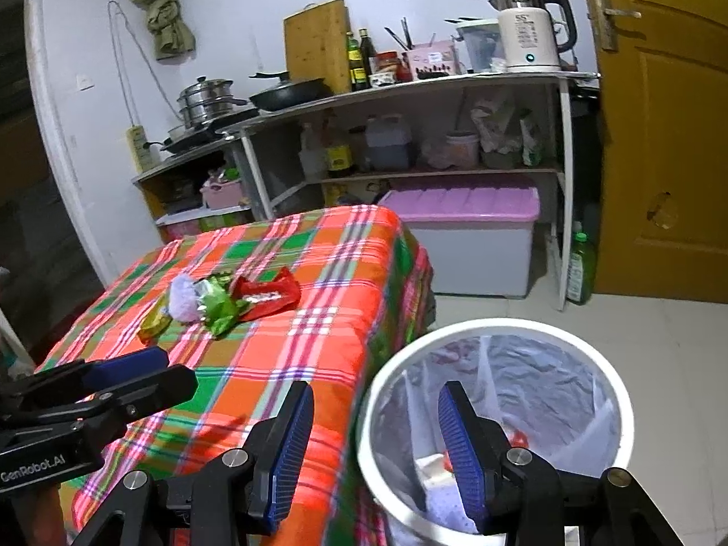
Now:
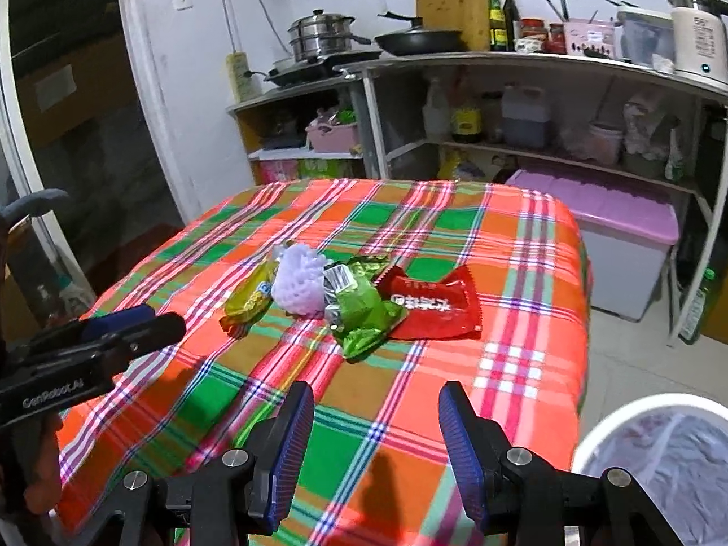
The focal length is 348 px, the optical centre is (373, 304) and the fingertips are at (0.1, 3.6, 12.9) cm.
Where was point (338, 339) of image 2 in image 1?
[208, 328]
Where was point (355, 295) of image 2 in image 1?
[212, 296]
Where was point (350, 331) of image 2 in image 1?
[214, 321]
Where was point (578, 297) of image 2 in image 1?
[378, 271]
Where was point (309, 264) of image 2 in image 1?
[188, 286]
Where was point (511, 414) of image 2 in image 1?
[306, 345]
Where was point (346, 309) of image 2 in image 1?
[209, 307]
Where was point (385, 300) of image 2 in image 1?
[237, 299]
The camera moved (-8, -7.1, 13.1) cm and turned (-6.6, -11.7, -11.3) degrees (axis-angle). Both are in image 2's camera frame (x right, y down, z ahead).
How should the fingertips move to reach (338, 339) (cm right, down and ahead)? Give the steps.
In image 1: (208, 328)
Lens distortion: small
With the camera's turn undone = (208, 328) rotated by (6.6, 11.7, 11.3) degrees = (290, 264)
Parallax in y = 264 - 339 = -75 px
Pixels from centre = 264 - 304 = -40 px
Depth = (focal length × move down - pixels from centre × move ahead) / parallax = (348 × (-7.1) - (-40) × 13.1) / (-75) = (-2470.8 - (-524)) / (-75) = -1946.8 / (-75) = 26.0 cm
Right of the camera = (x - centre x) × depth / focal length = (338 - 373) × 26.0 / 348 = -2.6 cm
Down from the camera = (y - centre y) × depth / focal length = (339 - 304) × 26.0 / 348 = 2.6 cm
From the fingertips = (right, down, depth) - fingertips = (-2.6, 2.6, 26.0) - (0.1, 3.6, 12.9) = (-2.7, -1.0, 13.1) cm
Between the fingers? no
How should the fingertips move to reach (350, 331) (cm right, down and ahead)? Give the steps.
In image 1: (214, 321)
Lens distortion: small
With the camera's turn undone = (214, 321) rotated by (6.6, 11.7, 11.3) degrees = (296, 258)
Parallax in y = 258 - 331 = -73 px
Pixels from centre = 258 - 304 = -46 px
Depth = (focal length × move down - pixels from centre × move ahead) / parallax = (348 × (-7.1) - (-46) × 13.1) / (-73) = (-2470.8 - (-602.6)) / (-73) = -1868.2 / (-73) = 25.6 cm
Right of the camera = (x - centre x) × depth / focal length = (350 - 373) × 25.6 / 348 = -1.7 cm
Down from the camera = (y - centre y) × depth / focal length = (331 - 304) × 25.6 / 348 = 2.0 cm
From the fingertips = (right, down, depth) - fingertips = (-1.7, 2.0, 25.6) - (0.1, 3.6, 12.9) = (-1.8, -1.6, 12.7) cm
Between the fingers? no
